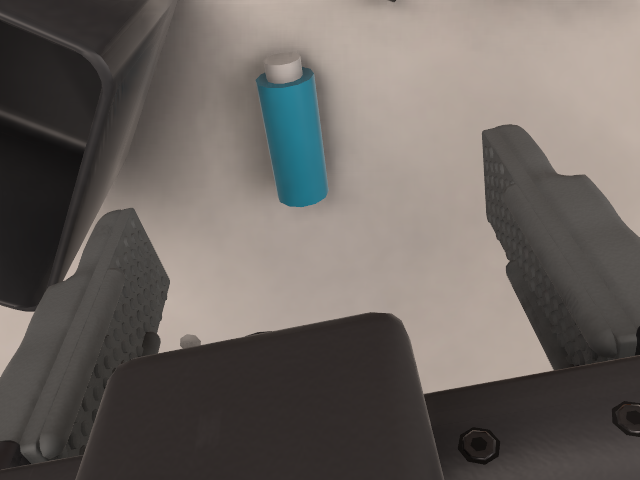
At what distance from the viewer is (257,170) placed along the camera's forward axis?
0.945 feet

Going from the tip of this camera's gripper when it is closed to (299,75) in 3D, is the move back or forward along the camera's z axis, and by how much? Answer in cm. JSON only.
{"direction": "forward", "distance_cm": 8.4}

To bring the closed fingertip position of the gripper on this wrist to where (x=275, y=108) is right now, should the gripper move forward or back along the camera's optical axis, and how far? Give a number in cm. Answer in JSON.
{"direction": "forward", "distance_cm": 8.5}

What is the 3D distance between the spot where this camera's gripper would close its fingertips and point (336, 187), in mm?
139

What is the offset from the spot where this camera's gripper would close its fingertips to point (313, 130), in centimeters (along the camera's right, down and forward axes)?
(-0.1, -4.1, 9.5)

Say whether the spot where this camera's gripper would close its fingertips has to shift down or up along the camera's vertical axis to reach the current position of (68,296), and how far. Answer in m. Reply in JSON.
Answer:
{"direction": "down", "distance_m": 0.021}

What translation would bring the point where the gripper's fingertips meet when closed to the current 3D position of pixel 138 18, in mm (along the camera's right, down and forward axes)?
(-55, -61, 19)

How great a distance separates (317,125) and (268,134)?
0.023 meters

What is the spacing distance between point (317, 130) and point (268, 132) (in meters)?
0.022

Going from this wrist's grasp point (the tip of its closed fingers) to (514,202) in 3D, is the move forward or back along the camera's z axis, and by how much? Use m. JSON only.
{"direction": "back", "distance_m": 0.038}

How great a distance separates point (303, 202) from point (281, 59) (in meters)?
0.067

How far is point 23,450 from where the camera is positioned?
0.094 metres

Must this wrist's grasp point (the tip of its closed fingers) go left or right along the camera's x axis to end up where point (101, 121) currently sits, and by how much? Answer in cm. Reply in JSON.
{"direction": "left", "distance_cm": 5.8}

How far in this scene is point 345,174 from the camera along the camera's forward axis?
291 millimetres

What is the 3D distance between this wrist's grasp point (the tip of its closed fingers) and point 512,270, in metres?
0.055

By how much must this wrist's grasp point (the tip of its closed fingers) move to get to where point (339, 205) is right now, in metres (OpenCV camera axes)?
(0.012, -0.010, 0.144)

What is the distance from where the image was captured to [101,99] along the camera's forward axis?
0.150m

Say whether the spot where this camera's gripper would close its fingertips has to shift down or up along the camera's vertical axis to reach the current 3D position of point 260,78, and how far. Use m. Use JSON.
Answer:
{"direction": "up", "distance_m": 0.063}

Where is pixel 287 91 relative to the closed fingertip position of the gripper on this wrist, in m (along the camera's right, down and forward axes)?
(-0.012, -0.055, 0.079)

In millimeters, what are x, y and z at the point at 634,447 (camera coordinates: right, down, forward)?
(34, 23, 62)
